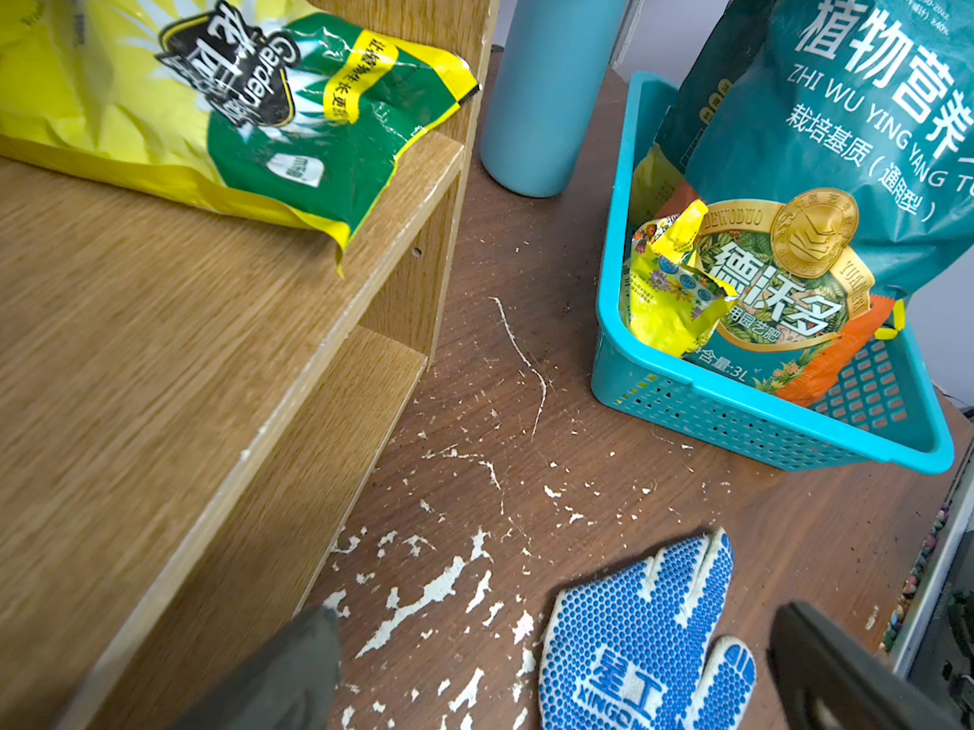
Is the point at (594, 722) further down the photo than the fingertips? yes
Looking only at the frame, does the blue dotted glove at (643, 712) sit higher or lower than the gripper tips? lower
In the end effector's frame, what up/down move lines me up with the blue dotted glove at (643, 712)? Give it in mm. down by 188 mm
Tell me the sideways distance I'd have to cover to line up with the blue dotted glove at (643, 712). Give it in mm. right by 54 mm
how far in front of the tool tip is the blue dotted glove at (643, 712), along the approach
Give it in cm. 8.4 cm
